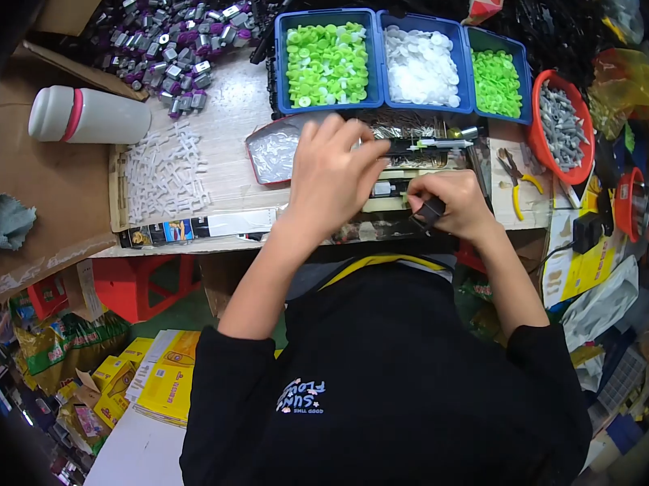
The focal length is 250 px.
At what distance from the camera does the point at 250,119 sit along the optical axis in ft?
0.972

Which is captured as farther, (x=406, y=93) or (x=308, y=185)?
(x=406, y=93)

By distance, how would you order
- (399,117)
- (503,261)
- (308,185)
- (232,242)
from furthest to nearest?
(232,242) → (399,117) → (503,261) → (308,185)

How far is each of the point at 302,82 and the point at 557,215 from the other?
1.599 feet

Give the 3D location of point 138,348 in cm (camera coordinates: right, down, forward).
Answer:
(-113.3, 63.5, 108.6)

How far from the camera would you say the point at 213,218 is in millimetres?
327

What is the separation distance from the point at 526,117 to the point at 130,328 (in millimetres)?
2136

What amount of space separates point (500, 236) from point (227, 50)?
454mm

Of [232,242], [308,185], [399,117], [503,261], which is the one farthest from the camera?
[232,242]

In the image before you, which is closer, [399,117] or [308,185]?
[308,185]

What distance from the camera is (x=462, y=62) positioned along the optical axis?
22.2 centimetres

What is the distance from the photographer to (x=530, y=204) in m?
0.319

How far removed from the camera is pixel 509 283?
0.241m

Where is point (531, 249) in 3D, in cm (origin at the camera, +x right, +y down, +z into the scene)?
(48.4, 1.9, 43.4)

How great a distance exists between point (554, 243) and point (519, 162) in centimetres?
18.2

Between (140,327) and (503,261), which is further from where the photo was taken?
(140,327)

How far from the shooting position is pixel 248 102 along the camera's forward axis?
290 millimetres

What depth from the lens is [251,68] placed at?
0.276 meters

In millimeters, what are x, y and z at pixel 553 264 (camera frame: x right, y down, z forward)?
(457, 47, 339)

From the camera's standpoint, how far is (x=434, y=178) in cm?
23.7

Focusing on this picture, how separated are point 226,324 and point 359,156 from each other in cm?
23.8

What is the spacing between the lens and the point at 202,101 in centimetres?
28.5

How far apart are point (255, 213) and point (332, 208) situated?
0.148 m
